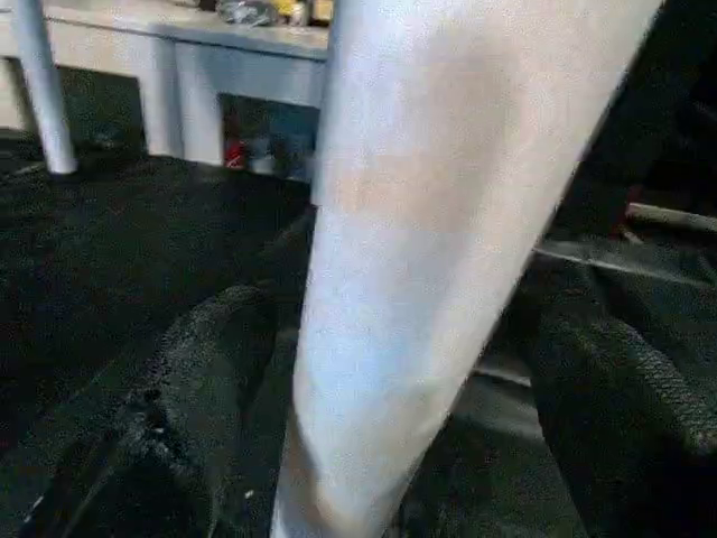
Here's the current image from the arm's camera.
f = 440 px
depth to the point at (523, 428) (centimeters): 28
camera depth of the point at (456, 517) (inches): 9
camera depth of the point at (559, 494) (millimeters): 246
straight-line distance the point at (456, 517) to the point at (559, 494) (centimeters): 6
